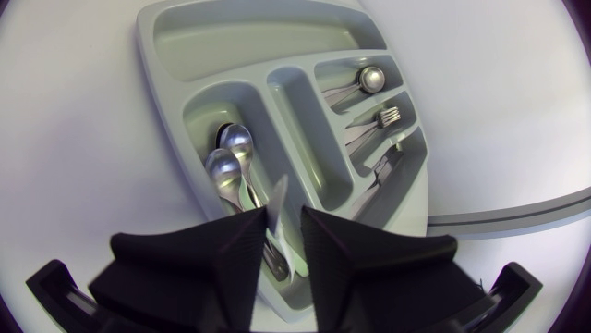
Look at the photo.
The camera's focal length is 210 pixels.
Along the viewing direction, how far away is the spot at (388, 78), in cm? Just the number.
31.2
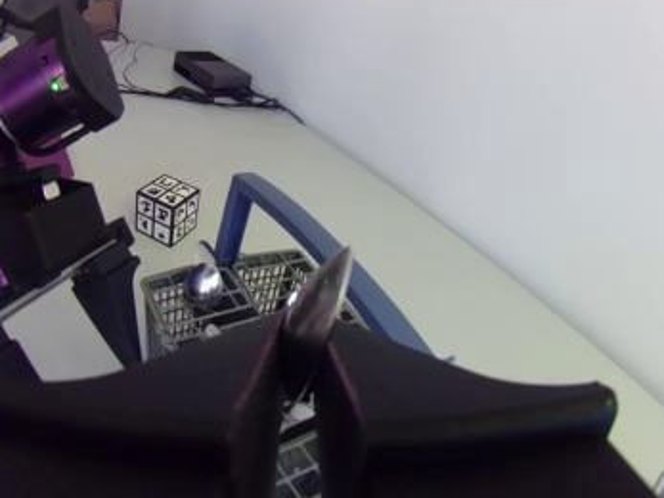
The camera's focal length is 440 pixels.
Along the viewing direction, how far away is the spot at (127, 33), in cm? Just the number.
172.3
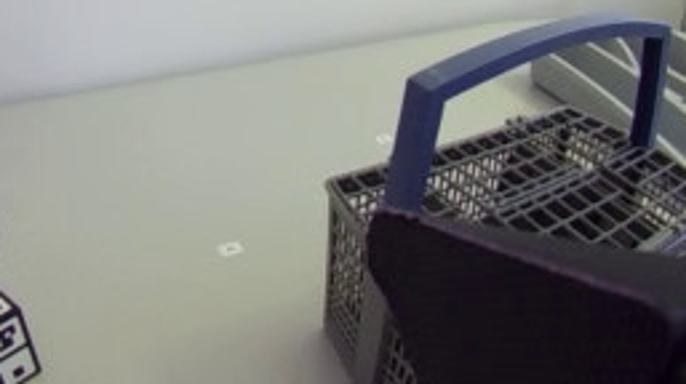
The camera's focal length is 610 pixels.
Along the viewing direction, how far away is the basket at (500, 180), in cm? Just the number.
35.7
